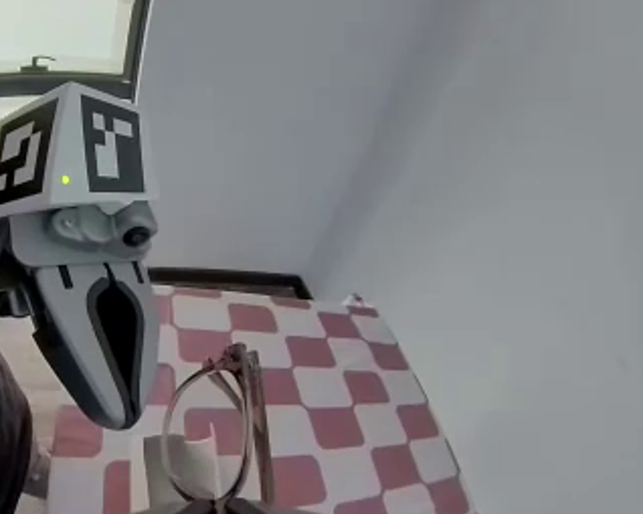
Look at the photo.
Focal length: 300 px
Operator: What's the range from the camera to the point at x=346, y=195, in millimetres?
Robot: About 1680 millimetres.
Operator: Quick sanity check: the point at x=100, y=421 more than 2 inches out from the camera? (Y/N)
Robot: Y.
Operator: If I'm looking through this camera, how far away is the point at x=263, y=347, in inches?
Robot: The camera is 18 inches from the point at x=263, y=347.
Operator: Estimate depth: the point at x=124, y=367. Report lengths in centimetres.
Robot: The camera is 15 centimetres from the point at x=124, y=367.
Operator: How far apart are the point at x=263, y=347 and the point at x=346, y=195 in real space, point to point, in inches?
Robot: About 52 inches apart.
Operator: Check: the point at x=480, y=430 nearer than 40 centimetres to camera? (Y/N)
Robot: N.
